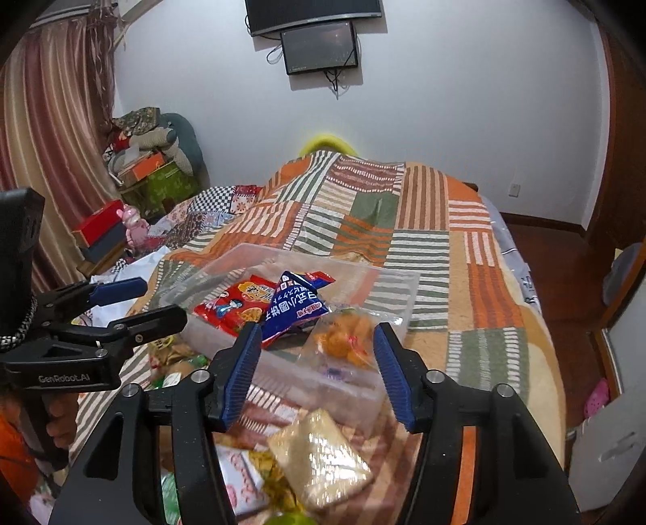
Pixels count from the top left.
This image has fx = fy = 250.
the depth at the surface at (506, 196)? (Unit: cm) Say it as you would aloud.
one hundred twenty-seven centimetres

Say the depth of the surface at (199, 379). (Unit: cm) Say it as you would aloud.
seven centimetres

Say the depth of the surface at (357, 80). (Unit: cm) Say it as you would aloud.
one hundred seven centimetres

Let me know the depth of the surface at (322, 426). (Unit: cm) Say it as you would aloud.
seventeen centimetres

